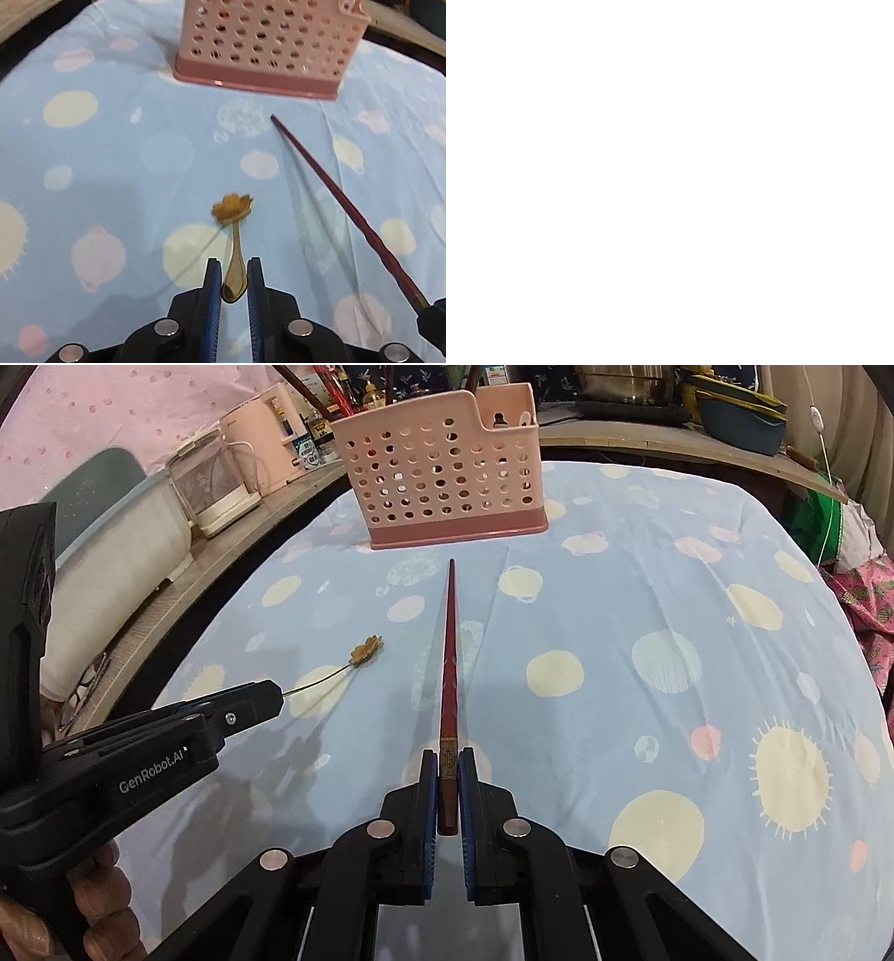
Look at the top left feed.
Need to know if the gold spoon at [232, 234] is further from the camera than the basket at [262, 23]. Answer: no
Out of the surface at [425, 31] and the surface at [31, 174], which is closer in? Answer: surface at [31, 174]
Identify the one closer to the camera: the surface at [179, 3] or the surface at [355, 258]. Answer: surface at [355, 258]
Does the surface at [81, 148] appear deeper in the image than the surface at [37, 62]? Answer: no
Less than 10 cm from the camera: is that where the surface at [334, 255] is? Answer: no
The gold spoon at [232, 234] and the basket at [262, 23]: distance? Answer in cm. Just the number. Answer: 19.3
